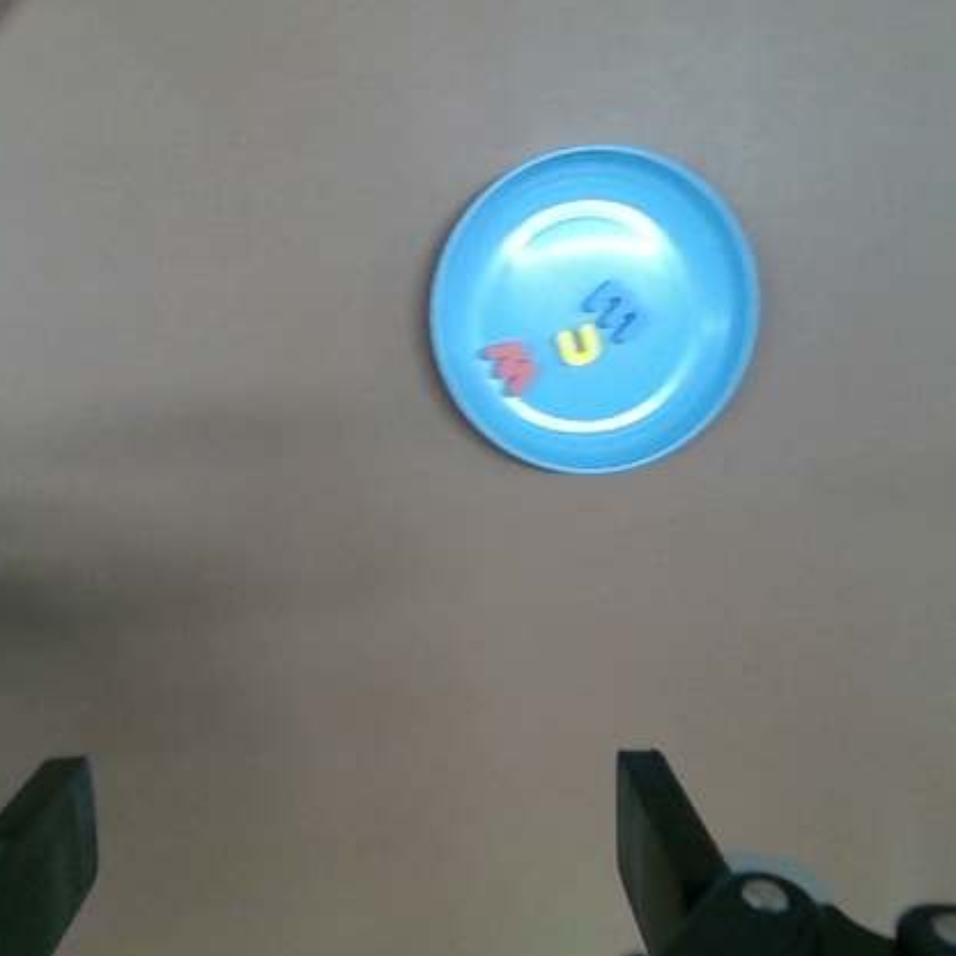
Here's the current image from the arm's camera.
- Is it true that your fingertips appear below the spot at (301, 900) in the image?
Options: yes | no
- no
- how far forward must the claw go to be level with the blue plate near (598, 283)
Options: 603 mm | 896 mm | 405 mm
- 405 mm
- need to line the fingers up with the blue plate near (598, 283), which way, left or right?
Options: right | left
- right
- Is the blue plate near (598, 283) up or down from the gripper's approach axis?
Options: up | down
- up
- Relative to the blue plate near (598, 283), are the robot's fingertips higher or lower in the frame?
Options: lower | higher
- lower
